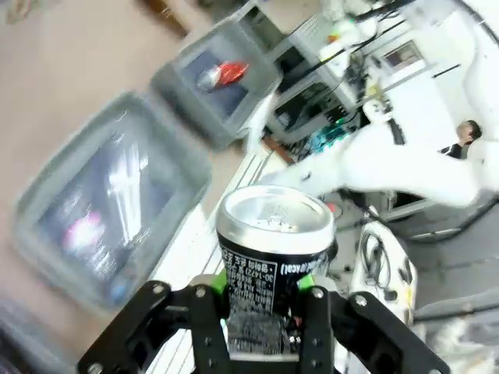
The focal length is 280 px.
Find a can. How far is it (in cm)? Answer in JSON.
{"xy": [276, 220], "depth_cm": 11.7}
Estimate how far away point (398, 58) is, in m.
2.137
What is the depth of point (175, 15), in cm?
65.9
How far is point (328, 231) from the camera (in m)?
0.106
